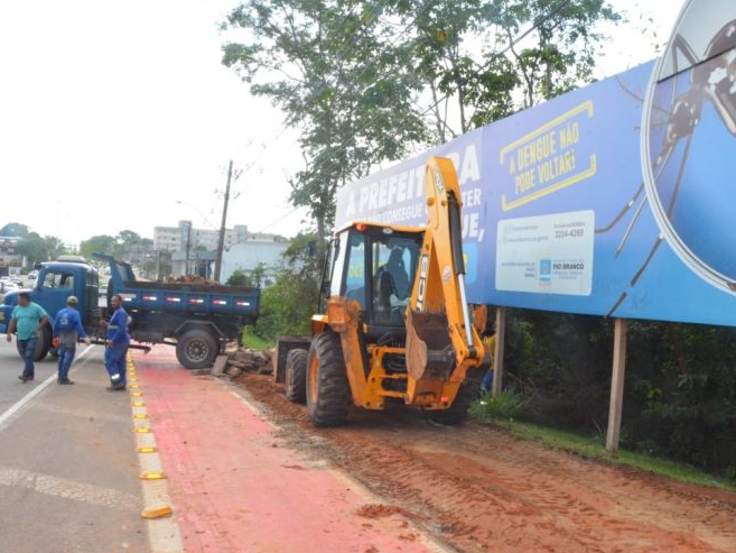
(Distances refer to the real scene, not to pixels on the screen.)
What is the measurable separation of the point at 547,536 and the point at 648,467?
10.4ft

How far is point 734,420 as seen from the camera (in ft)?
29.2

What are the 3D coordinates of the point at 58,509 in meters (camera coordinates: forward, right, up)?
(5.75, -2.52, -1.90)

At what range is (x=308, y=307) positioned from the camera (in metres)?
24.6

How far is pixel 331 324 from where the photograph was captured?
31.9 feet

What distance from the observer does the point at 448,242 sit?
816 cm

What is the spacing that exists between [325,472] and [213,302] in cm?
1127

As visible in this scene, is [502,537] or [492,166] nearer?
[502,537]

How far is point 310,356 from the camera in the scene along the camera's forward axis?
1067 centimetres

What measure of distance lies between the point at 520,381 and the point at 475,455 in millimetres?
4488

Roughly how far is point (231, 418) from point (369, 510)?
501 cm

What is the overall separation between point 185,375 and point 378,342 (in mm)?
8488

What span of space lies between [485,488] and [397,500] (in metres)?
0.88

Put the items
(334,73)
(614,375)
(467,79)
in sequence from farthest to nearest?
(334,73)
(467,79)
(614,375)

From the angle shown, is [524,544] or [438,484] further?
[438,484]

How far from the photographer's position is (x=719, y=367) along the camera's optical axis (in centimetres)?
932

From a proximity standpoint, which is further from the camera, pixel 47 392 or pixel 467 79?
pixel 467 79

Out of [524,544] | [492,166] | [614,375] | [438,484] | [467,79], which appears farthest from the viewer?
[467,79]

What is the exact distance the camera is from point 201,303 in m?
17.9

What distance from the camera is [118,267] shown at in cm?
1812

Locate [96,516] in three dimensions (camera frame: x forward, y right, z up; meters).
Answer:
(5.60, -2.15, -1.90)

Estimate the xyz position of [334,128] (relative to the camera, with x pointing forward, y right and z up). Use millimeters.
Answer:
(25141, -1200, 5293)

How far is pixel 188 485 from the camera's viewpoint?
6.60m
